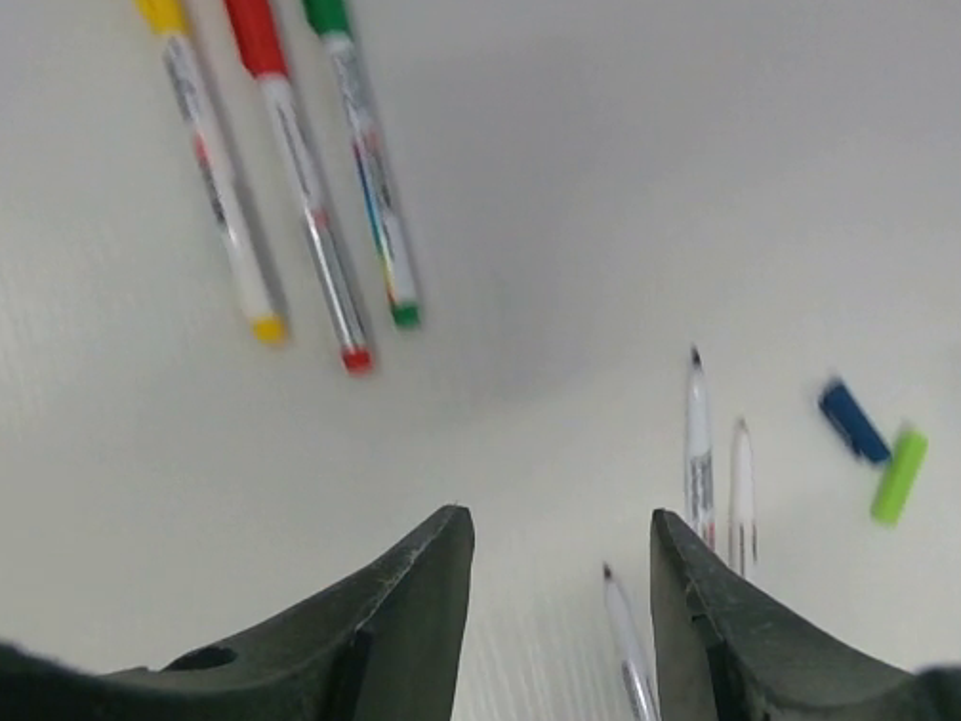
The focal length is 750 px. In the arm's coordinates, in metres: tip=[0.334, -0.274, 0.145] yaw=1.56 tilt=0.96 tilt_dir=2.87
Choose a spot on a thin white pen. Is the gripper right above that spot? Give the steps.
Thin white pen: at (637, 683)
Going straight down, the gripper lands at: (476, 503)
Offset right in the image ≈ 0.063 m
Offset up in the image ≈ -0.071 m
Image right, in the arm's axes = (cos(yaw), sin(yaw)) = (cos(1.56), sin(1.56)) = (0.011, 1.000)
Image up, in the arm's axes = (-sin(yaw), cos(yaw)) = (-1.000, 0.011)
Move = offset right * image right + offset up * image up = 0.063 * (0.011, 1.000) + (-0.071) * (-1.000, 0.011) = (0.072, 0.062) m
Target = tip + move = (0.334, -0.274) + (0.072, 0.062) = (0.406, -0.212) m
Distance to move = sqrt(0.072^2 + 0.062^2) = 0.095 m
Lined up (within 0.02 m)? 0.095 >= 0.02, so no
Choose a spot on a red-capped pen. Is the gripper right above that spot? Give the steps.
Red-capped pen: at (252, 16)
Going straight down, the gripper lands at: (476, 503)
Offset right in the image ≈ -0.078 m
Offset up in the image ≈ 0.161 m
Image right, in the arm's axes = (cos(yaw), sin(yaw)) = (cos(1.56), sin(1.56)) = (0.011, 1.000)
Image up, in the arm's axes = (-sin(yaw), cos(yaw)) = (-1.000, 0.011)
Move = offset right * image right + offset up * image up = -0.078 * (0.011, 1.000) + 0.161 * (-1.000, 0.011) = (-0.162, -0.076) m
Target = tip + move = (0.334, -0.274) + (-0.162, -0.076) = (0.172, -0.350) m
Distance to move = sqrt((-0.162)^2 + (-0.076)^2) = 0.179 m
Lined up (within 0.02 m)? 0.179 >= 0.02, so no
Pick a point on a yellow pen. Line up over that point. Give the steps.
Yellow pen: at (243, 258)
Going straight down, the gripper lands at: (476, 503)
Offset right in the image ≈ -0.079 m
Offset up in the image ≈ 0.081 m
Image right, in the arm's axes = (cos(yaw), sin(yaw)) = (cos(1.56), sin(1.56)) = (0.011, 1.000)
Image up, in the arm's axes = (-sin(yaw), cos(yaw)) = (-1.000, 0.011)
Move = offset right * image right + offset up * image up = -0.079 * (0.011, 1.000) + 0.081 * (-1.000, 0.011) = (-0.082, -0.078) m
Target = tip + move = (0.334, -0.274) + (-0.082, -0.078) = (0.252, -0.352) m
Distance to move = sqrt((-0.082)^2 + (-0.078)^2) = 0.113 m
Already lined up (within 0.02 m)? 0.113 >= 0.02, so no
